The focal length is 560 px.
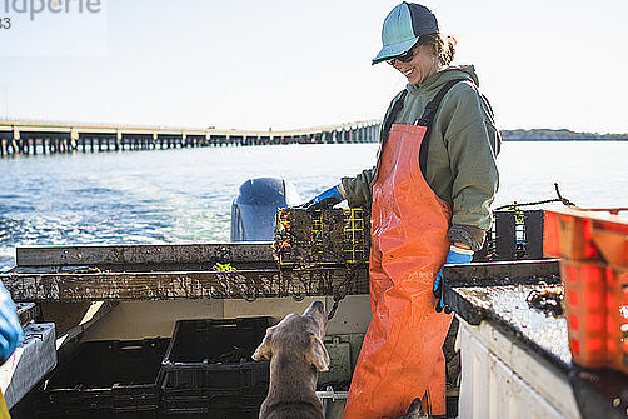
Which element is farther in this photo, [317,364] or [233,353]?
[233,353]

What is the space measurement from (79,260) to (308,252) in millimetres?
2302

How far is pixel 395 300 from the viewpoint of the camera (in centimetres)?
318

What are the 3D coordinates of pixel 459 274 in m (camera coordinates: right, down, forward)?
(0.63, 0.28, 2.45)

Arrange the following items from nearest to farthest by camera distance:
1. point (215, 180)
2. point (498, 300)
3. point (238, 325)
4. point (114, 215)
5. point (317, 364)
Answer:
point (498, 300) → point (317, 364) → point (238, 325) → point (114, 215) → point (215, 180)

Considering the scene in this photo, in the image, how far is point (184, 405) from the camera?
151 inches

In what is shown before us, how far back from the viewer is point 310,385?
10.0 feet

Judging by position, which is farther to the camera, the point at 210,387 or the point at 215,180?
the point at 215,180

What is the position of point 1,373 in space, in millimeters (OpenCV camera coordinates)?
(-1641, 862, 2892)

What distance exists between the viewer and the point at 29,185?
35230 mm

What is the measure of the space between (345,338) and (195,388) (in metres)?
1.44

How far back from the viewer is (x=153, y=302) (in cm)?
498

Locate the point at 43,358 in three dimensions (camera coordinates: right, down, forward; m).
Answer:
(-1.71, 0.94, 3.48)

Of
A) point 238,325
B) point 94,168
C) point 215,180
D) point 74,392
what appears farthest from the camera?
point 94,168

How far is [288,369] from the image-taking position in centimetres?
307

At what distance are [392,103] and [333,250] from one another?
111 centimetres

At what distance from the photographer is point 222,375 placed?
3.91m

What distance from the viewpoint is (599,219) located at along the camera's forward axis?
1.33m

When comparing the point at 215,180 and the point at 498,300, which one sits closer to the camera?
the point at 498,300

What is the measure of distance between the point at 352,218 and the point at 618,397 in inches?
107

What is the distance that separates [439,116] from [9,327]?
2382 millimetres

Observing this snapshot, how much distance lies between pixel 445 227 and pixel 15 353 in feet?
8.24

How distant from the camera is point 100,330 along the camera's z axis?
16.2 feet
